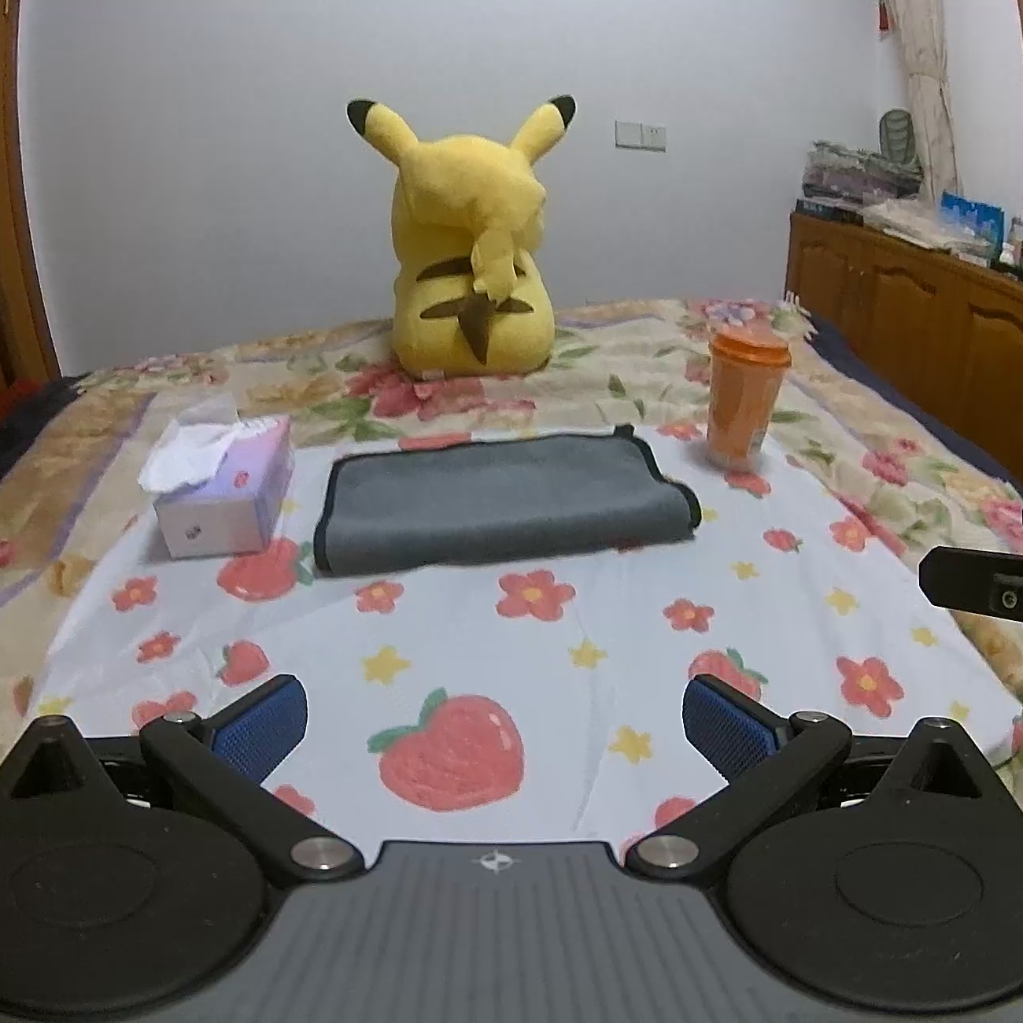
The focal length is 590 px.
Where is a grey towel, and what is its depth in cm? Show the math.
Location: (502, 504)
Edge pixels: (318, 521), (678, 481)
Span in the image = √((678 - 318)² + (521 - 481)²) = 362 px
Real span ≈ 30.1 cm
Distance = focal length × real span / span in the image = 590 × 30.1 / 362 = 49.1 cm
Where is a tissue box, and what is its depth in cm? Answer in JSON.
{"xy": [223, 504], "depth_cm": 42.5}
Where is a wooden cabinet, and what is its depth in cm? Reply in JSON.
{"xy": [966, 339], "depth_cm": 106.1}
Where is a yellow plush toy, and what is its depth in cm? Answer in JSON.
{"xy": [474, 260], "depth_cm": 70.6}
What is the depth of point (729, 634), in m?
0.375
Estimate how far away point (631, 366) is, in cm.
84.6
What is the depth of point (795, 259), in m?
1.725
